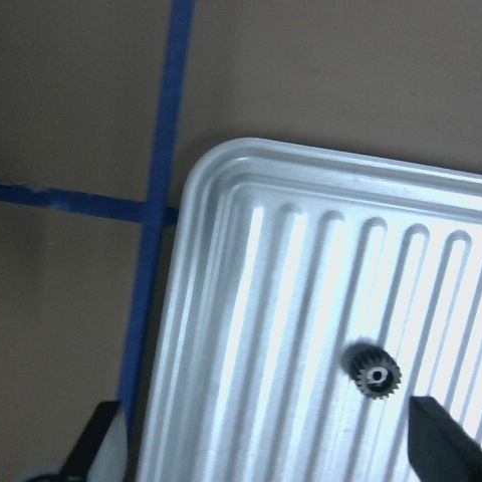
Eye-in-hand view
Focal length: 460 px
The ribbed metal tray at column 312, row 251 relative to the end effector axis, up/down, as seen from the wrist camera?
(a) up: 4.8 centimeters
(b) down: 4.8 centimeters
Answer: a
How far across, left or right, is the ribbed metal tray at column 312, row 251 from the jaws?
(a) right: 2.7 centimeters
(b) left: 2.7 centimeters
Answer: a
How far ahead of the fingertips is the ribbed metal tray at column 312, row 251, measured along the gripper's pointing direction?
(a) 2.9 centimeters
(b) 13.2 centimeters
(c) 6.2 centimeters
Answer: c
